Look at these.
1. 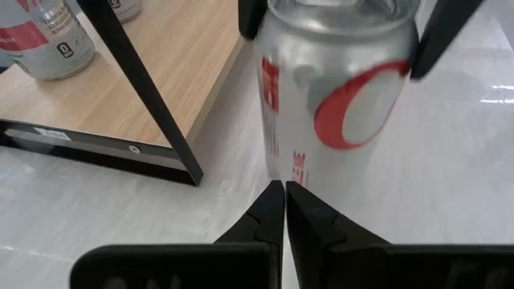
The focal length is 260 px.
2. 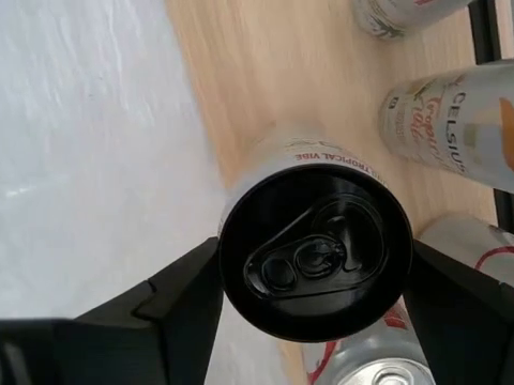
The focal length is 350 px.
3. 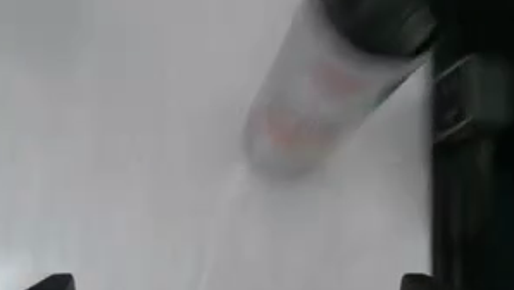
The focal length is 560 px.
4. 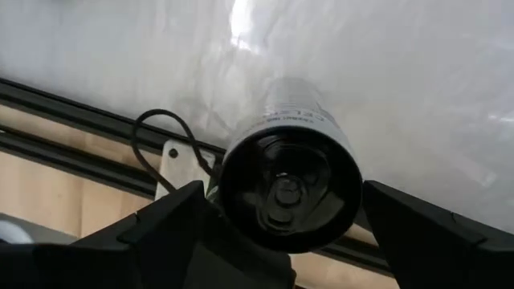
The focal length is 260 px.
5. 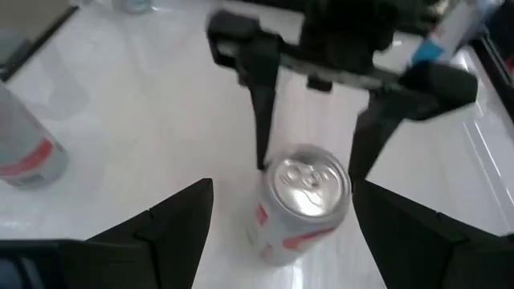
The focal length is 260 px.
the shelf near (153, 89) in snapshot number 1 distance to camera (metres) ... 0.131
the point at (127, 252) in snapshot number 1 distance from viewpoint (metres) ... 0.035
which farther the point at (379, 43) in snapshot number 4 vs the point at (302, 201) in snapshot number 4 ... point at (379, 43) in snapshot number 4
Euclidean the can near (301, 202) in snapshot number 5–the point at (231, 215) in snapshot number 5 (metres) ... 0.140
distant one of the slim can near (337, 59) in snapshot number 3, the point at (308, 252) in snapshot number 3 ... point at (308, 252) in snapshot number 3
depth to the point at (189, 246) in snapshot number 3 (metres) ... 0.333
